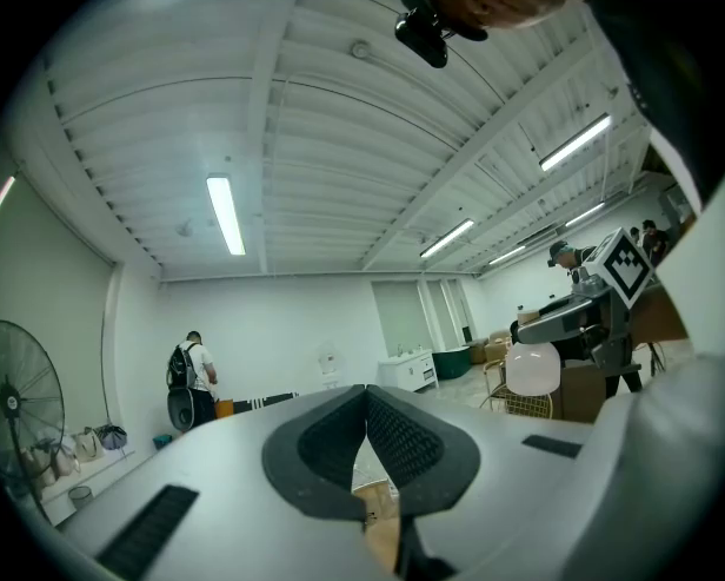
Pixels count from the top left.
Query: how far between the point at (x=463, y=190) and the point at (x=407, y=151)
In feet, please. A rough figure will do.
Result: ~4 feet
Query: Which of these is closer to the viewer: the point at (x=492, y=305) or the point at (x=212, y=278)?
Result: the point at (x=212, y=278)
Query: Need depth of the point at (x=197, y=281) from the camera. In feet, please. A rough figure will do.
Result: ~8 feet
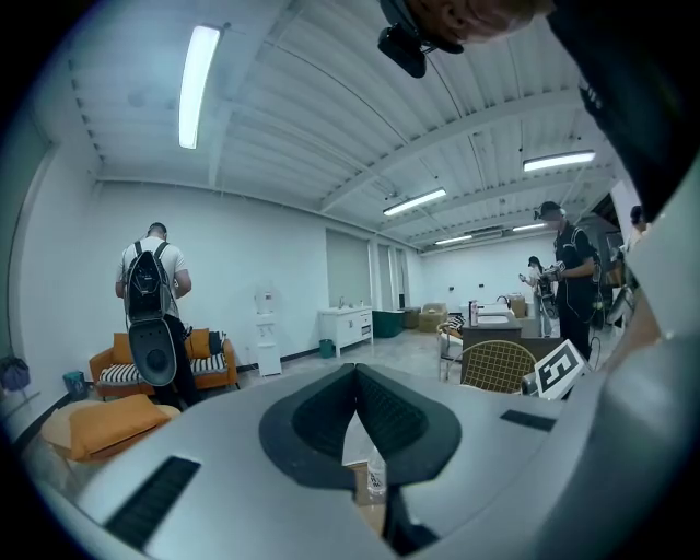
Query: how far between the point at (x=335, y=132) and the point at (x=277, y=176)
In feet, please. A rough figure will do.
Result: ~4 feet
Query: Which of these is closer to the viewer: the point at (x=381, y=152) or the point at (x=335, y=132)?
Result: the point at (x=335, y=132)
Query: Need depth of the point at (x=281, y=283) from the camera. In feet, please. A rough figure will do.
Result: ~8 feet
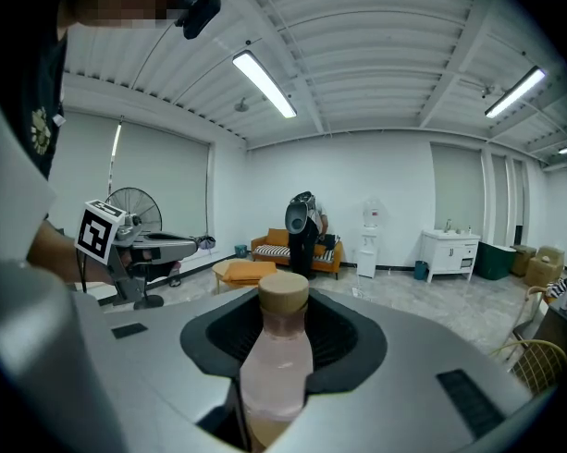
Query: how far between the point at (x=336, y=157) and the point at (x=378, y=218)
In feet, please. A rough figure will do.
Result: ~5 feet
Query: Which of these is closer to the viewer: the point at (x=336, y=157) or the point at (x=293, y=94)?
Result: the point at (x=293, y=94)
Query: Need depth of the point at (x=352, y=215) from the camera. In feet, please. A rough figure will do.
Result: ~8 feet
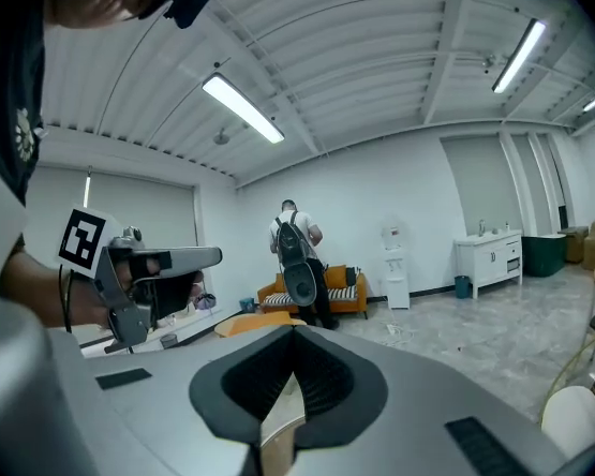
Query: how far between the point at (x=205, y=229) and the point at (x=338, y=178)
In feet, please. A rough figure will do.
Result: ~8 feet
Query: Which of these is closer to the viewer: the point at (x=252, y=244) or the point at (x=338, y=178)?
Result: the point at (x=338, y=178)
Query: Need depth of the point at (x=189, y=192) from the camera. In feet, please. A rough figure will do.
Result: ~9 feet
